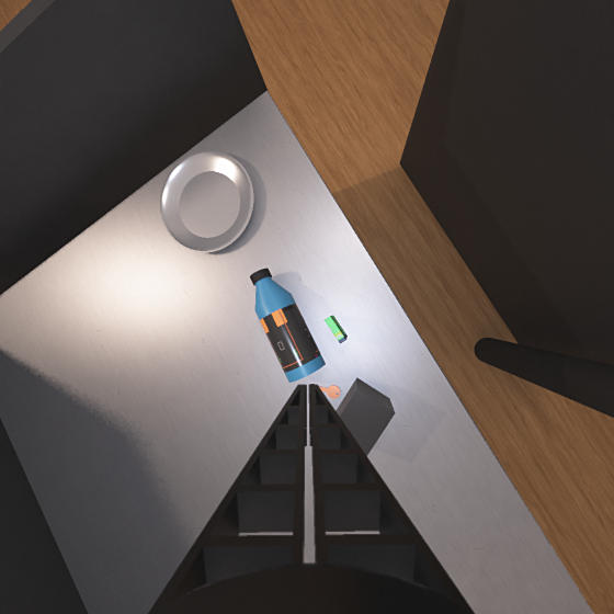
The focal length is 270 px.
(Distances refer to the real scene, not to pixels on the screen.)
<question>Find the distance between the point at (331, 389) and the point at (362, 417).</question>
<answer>7.1 cm</answer>
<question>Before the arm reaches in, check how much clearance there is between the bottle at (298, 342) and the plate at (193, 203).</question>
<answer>6.8 cm</answer>
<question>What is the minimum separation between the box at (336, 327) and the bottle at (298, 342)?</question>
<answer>2.9 cm</answer>
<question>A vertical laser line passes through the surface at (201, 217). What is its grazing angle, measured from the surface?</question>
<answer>90 degrees</answer>
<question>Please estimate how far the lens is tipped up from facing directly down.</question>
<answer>10 degrees</answer>
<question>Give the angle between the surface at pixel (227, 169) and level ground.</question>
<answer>21 degrees</answer>
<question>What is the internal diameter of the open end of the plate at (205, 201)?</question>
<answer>15.6 cm</answer>
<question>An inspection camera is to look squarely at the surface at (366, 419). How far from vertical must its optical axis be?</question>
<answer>0 degrees</answer>
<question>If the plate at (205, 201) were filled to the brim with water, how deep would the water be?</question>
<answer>1.1 cm</answer>
